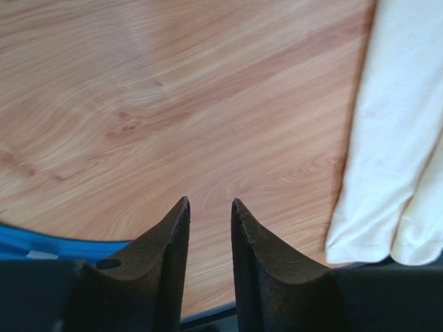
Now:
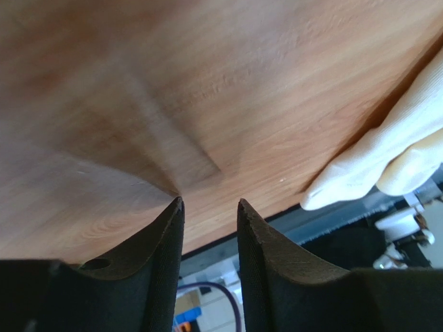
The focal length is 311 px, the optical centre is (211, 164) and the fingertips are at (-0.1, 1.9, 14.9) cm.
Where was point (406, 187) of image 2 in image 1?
[415, 258]
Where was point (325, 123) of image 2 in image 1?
[308, 167]
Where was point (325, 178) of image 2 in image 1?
[334, 230]
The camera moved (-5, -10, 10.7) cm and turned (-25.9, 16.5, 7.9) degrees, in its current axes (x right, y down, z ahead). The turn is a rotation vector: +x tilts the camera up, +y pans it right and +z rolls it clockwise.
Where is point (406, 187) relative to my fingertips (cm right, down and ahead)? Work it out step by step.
Same point in image 1: (415, 258)
Lens distortion: small
Corrected for the turn = (415, 258) rotated by (25.9, -16.5, -7.9) degrees = (303, 92)
Parallax in x = 303 - 406 = -103 px
Pixels from centre = 303 - 211 = 92 px
Depth = (focal length * move right - pixels from centre * move ahead) / parallax = (311 * (-5) - 92 * 10.7) / (-103) = (-1555 - 984.4) / (-103) = -2539.4 / (-103) = 24.7 cm
Right of the camera ≈ 15.7 cm
Down from the camera ≈ 1.8 cm
From the fingertips = (right, down, depth) - fingertips = (15.7, 1.8, 24.7) - (-0.1, 1.9, 14.9) = (15.8, -0.1, 9.8) cm
Would the fingertips close on that exact spot? no
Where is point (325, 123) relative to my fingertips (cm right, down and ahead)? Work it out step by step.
Same point in image 1: (308, 167)
Lens distortion: small
Corrected for the turn = (308, 167) rotated by (25.9, -16.5, -7.9) degrees = (209, 11)
Parallax in x = 209 - 325 = -116 px
Pixels from centre = 209 - 211 = -2 px
Depth = (focal length * move right - pixels from centre * move ahead) / parallax = (311 * (-5) - (-2) * 10.7) / (-116) = (-1555 - (-21.4)) / (-116) = -1533.6 / (-116) = 13.2 cm
Right of the camera = (x - centre x) * depth / focal length = (325 - 211) * 13.2 / 311 = 4.8 cm
Down from the camera = (y - centre y) * depth / focal length = (123 - 164) * 13.2 / 311 = -1.7 cm
From the fingertips = (right, down, depth) - fingertips = (4.8, -1.7, 13.2) - (-0.1, 1.9, 14.9) = (4.9, -3.6, -1.7) cm
Would the fingertips close on that exact spot? no
